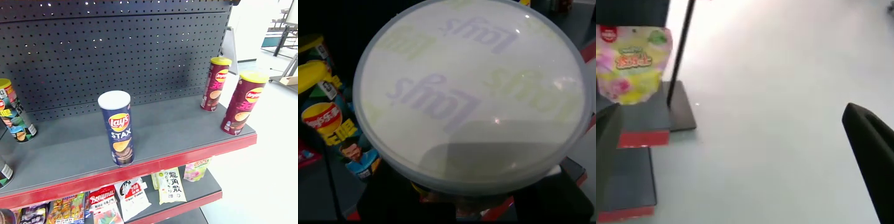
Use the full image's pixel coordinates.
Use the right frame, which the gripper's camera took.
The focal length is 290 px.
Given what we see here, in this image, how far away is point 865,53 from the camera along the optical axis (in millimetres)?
2486

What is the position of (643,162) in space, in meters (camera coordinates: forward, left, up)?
(1.036, 0.377, -0.189)

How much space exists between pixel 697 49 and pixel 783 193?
94.4 cm

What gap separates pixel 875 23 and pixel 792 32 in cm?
109.5

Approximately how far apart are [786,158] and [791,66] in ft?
2.370

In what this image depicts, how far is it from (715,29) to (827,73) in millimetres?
833

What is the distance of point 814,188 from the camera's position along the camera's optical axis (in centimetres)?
146.1

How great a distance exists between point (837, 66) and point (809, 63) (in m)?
0.253

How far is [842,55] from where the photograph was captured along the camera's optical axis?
2.311 m

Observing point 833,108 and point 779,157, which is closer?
point 779,157

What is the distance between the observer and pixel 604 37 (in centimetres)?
57.1

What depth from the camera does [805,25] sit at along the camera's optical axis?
2338 mm

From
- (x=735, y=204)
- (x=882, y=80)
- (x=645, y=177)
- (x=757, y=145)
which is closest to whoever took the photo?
(x=645, y=177)

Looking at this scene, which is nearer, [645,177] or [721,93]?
[645,177]

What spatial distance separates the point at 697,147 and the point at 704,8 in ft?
3.582

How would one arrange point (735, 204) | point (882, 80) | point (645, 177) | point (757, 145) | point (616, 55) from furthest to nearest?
point (882, 80) → point (757, 145) → point (735, 204) → point (645, 177) → point (616, 55)

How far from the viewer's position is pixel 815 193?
1440mm

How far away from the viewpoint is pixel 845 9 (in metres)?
2.799

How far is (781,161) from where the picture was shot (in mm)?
1472

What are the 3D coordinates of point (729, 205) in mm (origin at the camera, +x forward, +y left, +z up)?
(1213, 66, -402)

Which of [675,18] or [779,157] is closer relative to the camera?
[779,157]

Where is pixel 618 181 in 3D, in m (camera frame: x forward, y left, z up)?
(0.962, 0.443, -0.245)

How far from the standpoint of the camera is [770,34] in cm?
208.7
